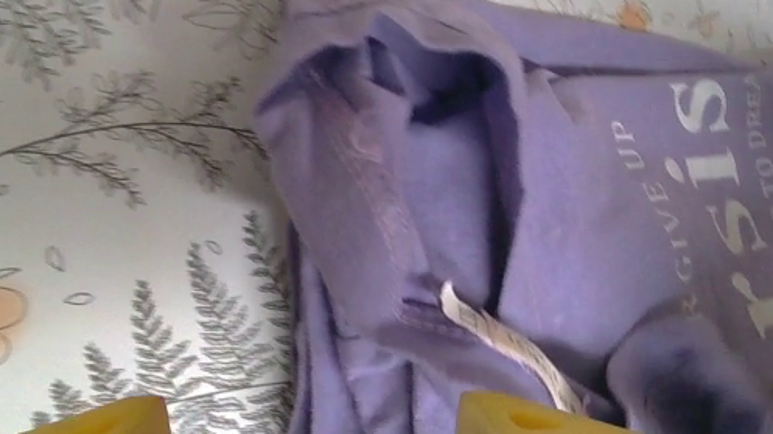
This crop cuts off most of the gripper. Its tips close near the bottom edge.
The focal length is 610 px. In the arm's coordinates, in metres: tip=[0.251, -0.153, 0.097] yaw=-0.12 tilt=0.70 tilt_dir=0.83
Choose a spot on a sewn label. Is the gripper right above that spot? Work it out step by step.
Sewn label: pixel (506, 341)
Where the gripper would land: (181, 349)
Error right in the picture ≈ 0.068 m
Error up in the picture ≈ 0.004 m
Picture right, in the arm's axes = (cos(yaw), sin(yaw)) = (cos(-0.12), sin(-0.12)) = (0.993, -0.120)
Picture up, in the arm's axes = (-sin(yaw), cos(yaw)) = (0.120, 0.993)
Move = error right × picture right + error up × picture up = 0.068 × (0.993, -0.120) + 0.004 × (0.120, 0.993) = (0.068, -0.004) m
New position = tip + move = (0.251, -0.153) + (0.068, -0.004) = (0.319, -0.157) m
Length of the move = √(0.068² + (-0.004)²) = 0.068 m
Lined up (within 0.02 m)? 0.068 ≥ 0.02, so no
